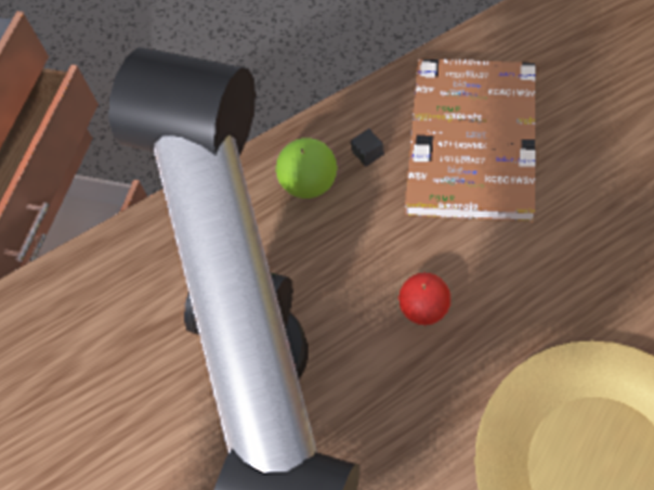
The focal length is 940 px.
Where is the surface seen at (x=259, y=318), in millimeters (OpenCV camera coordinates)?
(-49, 52, 696)

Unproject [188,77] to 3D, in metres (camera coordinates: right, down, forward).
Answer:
(-0.104, -0.126, 0.700)

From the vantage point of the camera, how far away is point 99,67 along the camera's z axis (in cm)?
242.5

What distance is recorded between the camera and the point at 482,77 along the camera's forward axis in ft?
4.062

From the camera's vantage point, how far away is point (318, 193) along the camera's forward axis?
1.176 meters

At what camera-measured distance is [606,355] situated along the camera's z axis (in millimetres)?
1049

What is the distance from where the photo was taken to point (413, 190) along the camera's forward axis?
46.13 inches

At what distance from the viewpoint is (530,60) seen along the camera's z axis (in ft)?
4.156

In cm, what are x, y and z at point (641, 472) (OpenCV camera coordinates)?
(33.3, 23.8, 100.6)

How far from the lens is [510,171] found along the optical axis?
3.831 feet

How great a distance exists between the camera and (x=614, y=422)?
1.032 metres

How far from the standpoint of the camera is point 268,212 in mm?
1206
